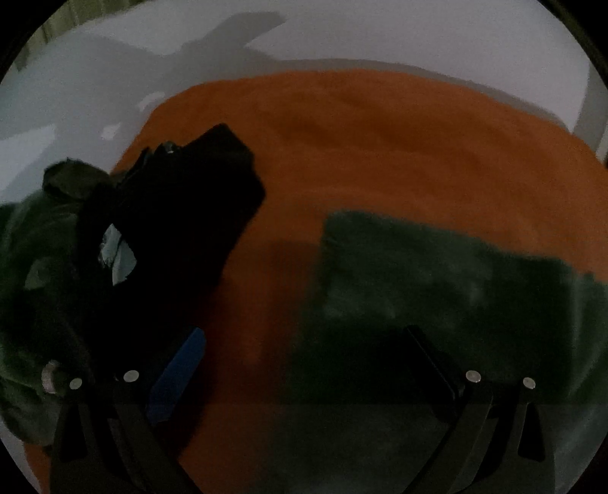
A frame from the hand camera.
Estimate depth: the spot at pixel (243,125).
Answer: Approximately 0.300 meters.
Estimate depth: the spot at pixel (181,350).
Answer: Approximately 0.083 meters.
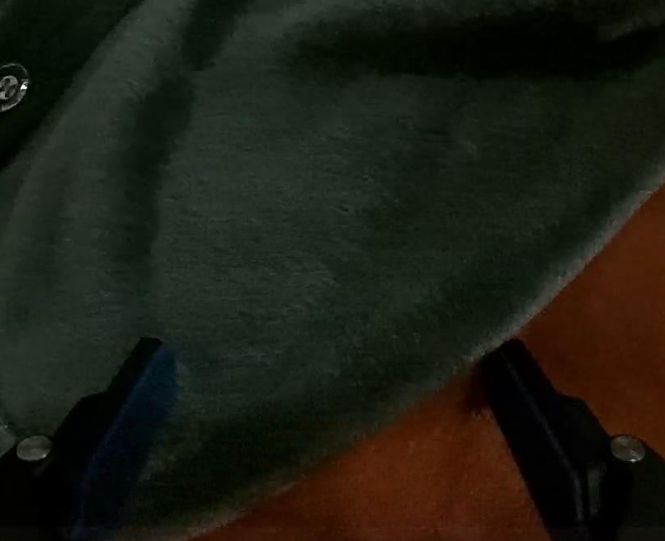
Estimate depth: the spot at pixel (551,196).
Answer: Approximately 0.120 meters.
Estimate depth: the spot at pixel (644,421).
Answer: Approximately 0.116 meters.
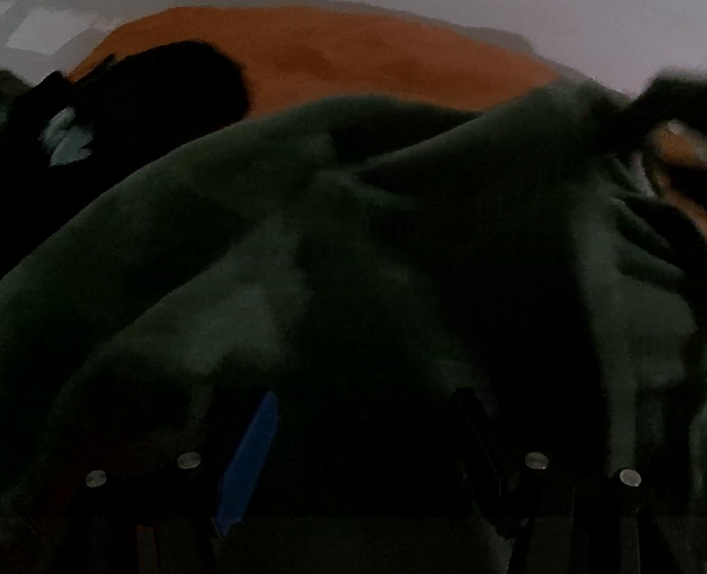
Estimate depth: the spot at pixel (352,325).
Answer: Approximately 0.125 meters.
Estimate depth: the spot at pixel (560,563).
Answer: Approximately 0.037 meters.
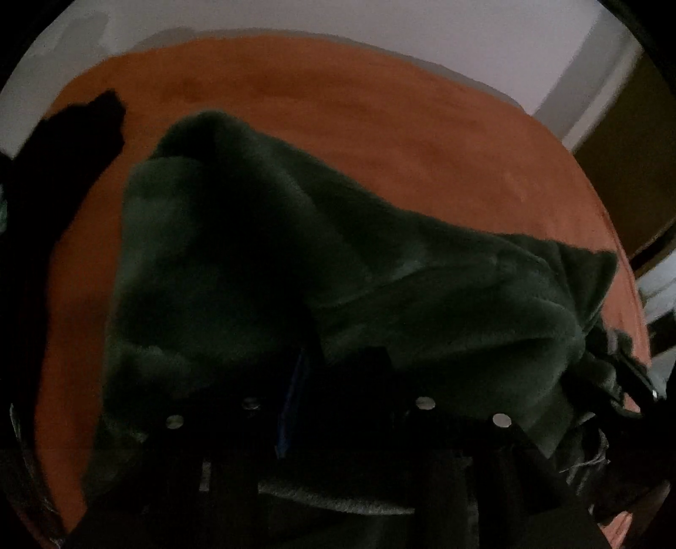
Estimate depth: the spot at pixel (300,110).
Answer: Approximately 0.264 meters.
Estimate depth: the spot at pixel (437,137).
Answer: Approximately 0.301 meters.
